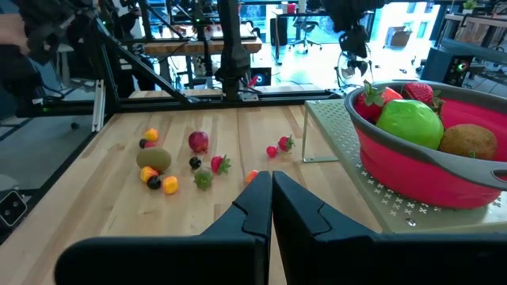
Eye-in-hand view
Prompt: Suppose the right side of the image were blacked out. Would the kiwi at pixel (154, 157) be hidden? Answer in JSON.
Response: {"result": "no"}

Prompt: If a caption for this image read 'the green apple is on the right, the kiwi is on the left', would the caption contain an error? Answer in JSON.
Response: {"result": "no"}

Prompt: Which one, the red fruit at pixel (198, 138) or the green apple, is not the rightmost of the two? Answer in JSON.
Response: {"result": "the red fruit"}

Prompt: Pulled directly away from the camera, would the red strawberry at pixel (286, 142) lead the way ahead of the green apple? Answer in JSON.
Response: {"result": "yes"}

